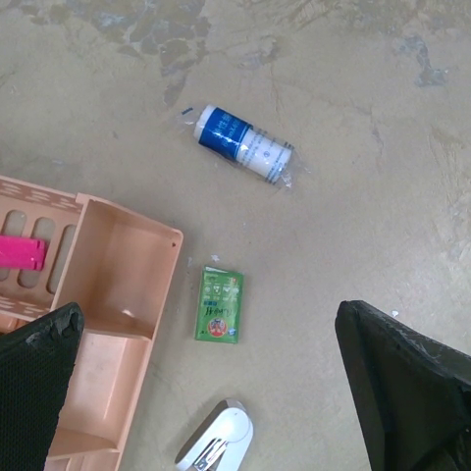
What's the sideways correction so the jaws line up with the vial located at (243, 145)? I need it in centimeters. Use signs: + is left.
-1.1

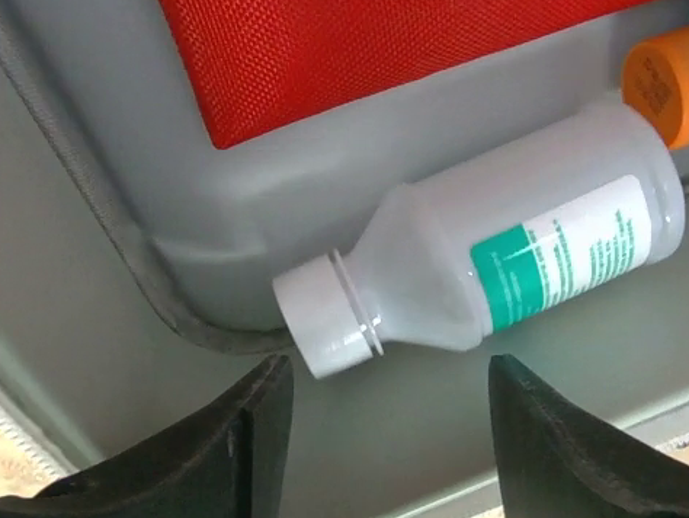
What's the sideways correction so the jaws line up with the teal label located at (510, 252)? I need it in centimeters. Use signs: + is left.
-2.8

